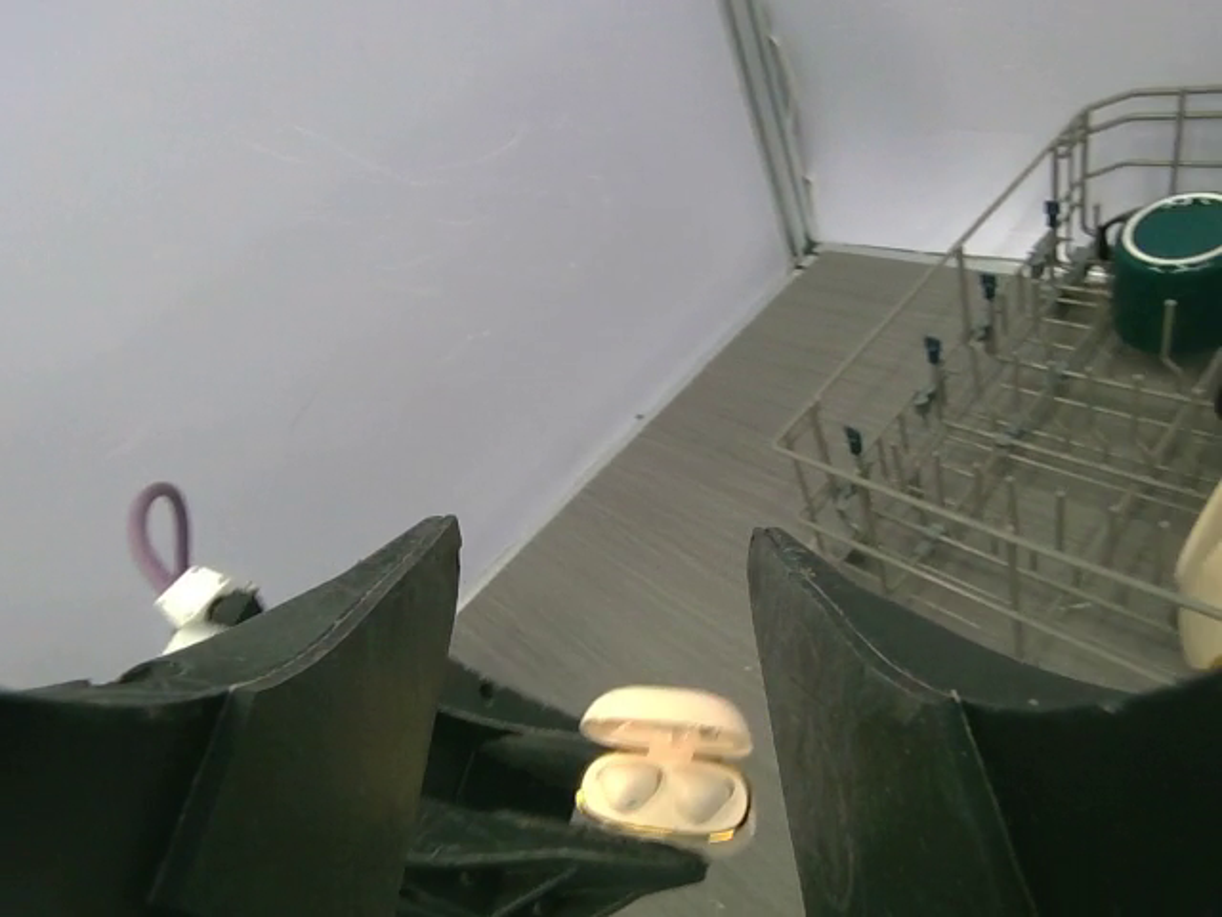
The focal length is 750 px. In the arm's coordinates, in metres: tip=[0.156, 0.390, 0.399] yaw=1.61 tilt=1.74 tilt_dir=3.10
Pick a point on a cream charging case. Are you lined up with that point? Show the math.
Cream charging case: pixel (673, 788)
Spot straight below the gripper: (757, 793)
Error right in the image ≈ -0.023 m
Error up in the image ≈ 0.002 m
Image right, in the arm's axes = (cos(yaw), sin(yaw)) = (cos(1.61), sin(1.61)) = (-0.039, 0.999)
Image up, in the arm's axes = (-sin(yaw), cos(yaw)) = (-0.999, -0.039)
Move = error right · image right + error up · image up = -0.023 · (-0.039, 0.999) + 0.002 · (-0.999, -0.039) = (-0.001, -0.023) m
New position = tip + move = (0.156, 0.390) + (-0.001, -0.023) = (0.155, 0.367) m
Distance to move = √((-0.001)² + (-0.023)²) = 0.023 m
Lined up (within 0.02 m)? 0.023 ≥ 0.02, so no
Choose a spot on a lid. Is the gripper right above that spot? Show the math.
Lid: pixel (642, 717)
Spot straight below the gripper: (757, 793)
Error right in the image ≈ -0.026 m
Error up in the image ≈ 0.018 m
Image right, in the arm's axes = (cos(yaw), sin(yaw)) = (cos(1.61), sin(1.61)) = (-0.039, 0.999)
Image up, in the arm's axes = (-sin(yaw), cos(yaw)) = (-0.999, -0.039)
Move = error right · image right + error up · image up = -0.026 · (-0.039, 0.999) + 0.018 · (-0.999, -0.039) = (-0.017, -0.027) m
New position = tip + move = (0.156, 0.390) + (-0.017, -0.027) = (0.139, 0.363) m
Distance to move = √((-0.017)² + (-0.027)²) = 0.032 m
Lined up (within 0.02 m)? 0.032 ≥ 0.02, so no
